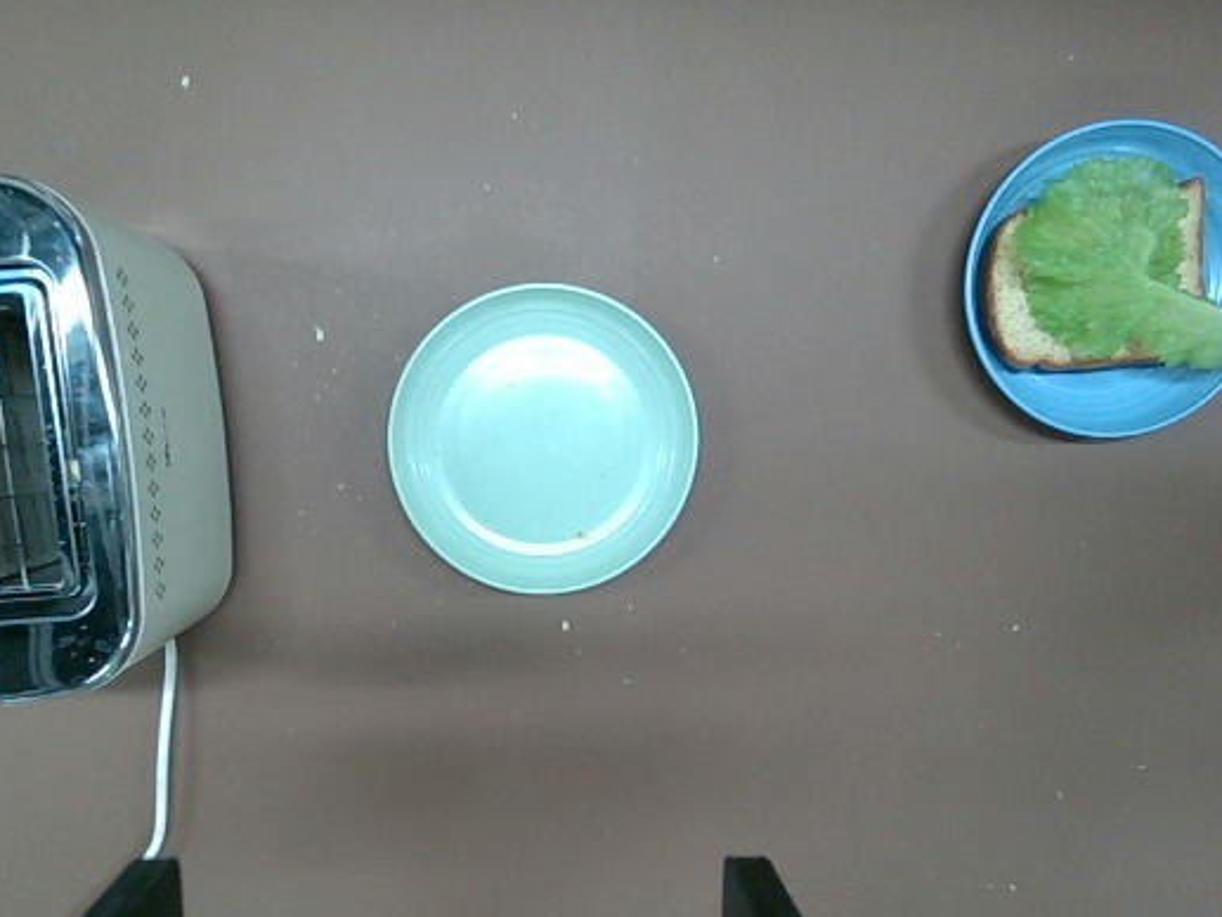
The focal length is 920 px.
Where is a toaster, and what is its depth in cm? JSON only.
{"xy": [57, 324], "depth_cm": 41.8}
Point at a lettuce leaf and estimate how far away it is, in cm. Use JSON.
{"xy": [1102, 237], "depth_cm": 55.6}
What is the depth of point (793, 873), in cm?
65.1
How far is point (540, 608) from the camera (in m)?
0.623
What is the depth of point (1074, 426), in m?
0.595
